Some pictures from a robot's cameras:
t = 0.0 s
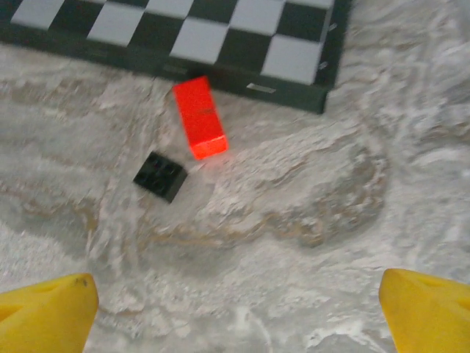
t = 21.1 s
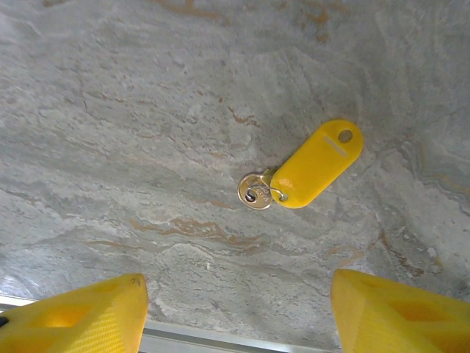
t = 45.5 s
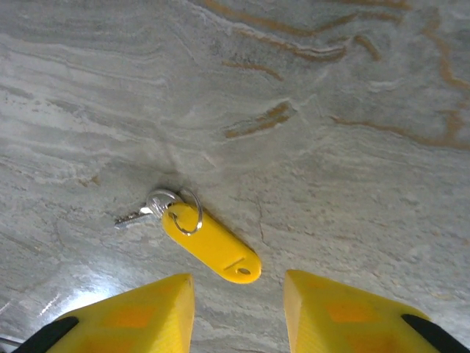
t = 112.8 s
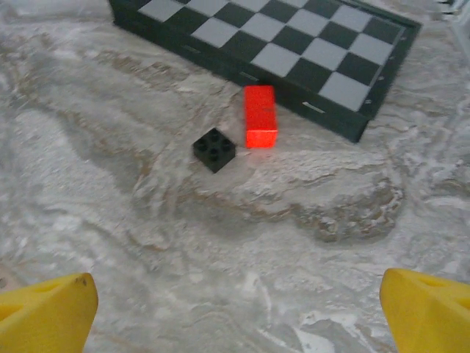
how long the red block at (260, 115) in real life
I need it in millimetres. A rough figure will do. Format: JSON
{"estimate_mm": 67}

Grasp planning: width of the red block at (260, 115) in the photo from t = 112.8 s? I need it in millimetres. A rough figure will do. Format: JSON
{"estimate_mm": 31}

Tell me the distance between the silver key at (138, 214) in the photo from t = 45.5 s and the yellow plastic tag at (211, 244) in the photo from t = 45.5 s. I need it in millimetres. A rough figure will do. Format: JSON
{"estimate_mm": 36}

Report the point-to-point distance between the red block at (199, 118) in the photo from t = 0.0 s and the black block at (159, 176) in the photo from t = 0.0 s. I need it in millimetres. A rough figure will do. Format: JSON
{"estimate_mm": 57}

